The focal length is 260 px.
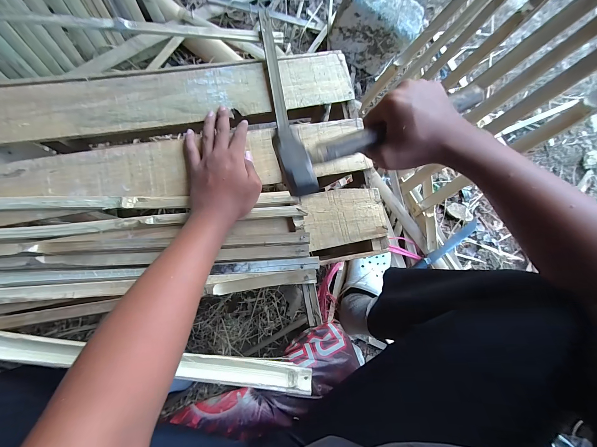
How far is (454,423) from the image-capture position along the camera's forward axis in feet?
1.30

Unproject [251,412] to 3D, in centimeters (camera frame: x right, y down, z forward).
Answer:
(-8.2, 33.1, 45.5)

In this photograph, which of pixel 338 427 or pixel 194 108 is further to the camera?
pixel 338 427

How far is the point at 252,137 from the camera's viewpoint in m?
0.43

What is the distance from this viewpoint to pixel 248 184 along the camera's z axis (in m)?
0.37

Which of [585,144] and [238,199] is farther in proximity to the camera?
[585,144]

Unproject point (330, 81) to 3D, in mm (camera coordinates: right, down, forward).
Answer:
(55, -247, 453)

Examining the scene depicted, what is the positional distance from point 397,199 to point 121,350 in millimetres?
720

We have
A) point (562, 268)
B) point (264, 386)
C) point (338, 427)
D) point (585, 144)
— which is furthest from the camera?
point (585, 144)

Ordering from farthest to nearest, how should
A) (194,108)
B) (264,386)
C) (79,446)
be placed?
(194,108) → (264,386) → (79,446)

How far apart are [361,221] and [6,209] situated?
1.700ft

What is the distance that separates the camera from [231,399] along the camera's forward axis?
462 mm

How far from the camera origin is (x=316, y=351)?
1.702 ft

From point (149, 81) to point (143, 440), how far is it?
468mm

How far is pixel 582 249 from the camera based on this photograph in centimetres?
25.1

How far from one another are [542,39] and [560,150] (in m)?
0.66

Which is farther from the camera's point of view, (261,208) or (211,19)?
(211,19)

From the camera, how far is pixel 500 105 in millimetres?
524

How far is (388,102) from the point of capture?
0.28 m

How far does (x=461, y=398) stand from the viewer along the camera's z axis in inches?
15.63

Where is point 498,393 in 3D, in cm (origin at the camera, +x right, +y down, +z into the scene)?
(27.5, 23.3, 35.7)

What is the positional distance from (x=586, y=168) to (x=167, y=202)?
1291 millimetres

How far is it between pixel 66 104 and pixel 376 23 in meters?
0.68
